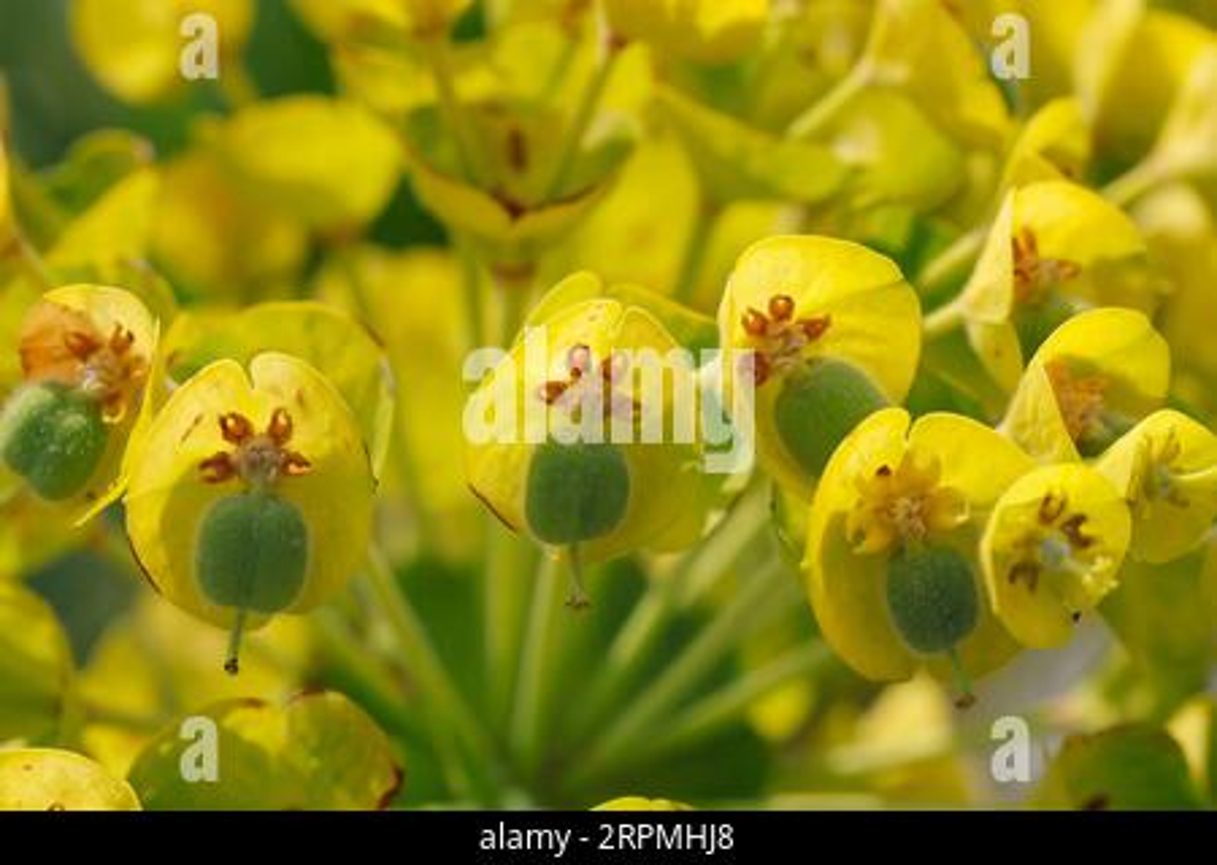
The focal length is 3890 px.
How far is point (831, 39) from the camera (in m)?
0.190
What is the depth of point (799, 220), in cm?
18.8
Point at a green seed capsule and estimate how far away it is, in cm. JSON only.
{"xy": [252, 558], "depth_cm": 15.9}
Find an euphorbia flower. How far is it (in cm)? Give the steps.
Pixel: (566, 458)
Edge pixels: (555, 290), (617, 555)
Apparent size = √((617 − 555)² + (555 − 290)²) = 272 px
Physical size ≈ 1.1 cm
Distance from the camera = focal length × physical size / apparent size = 3890 × 1.1 / 272 = 15.7 cm
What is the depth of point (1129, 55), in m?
0.194
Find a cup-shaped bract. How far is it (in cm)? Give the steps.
Pixel: (250, 463)
Edge pixels: (169, 598), (328, 382)
Apparent size = √((328 − 169)² + (598 − 382)²) = 268 px
Physical size ≈ 1.1 cm
Distance from the camera = focal length × physical size / apparent size = 3890 × 1.1 / 268 = 16.0 cm
